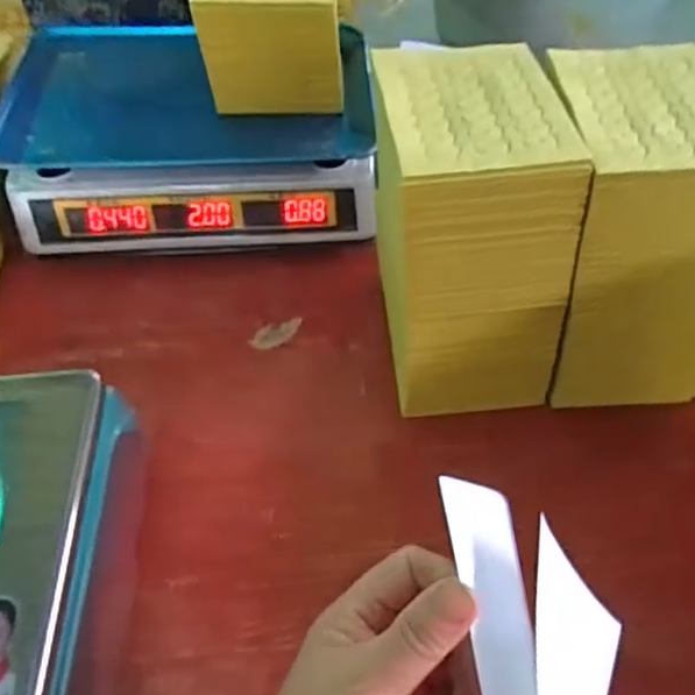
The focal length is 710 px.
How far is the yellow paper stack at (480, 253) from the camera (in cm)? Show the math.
Opposite edges: (479, 46), (491, 410)
Real span ≈ 27.7 cm
Span in pixels = √((491 - 479)² + (410 - 46)²) = 364 px
Distance from the camera = focal length · real span / span in pixels = 710 · 27.7 / 364 = 54.0 cm
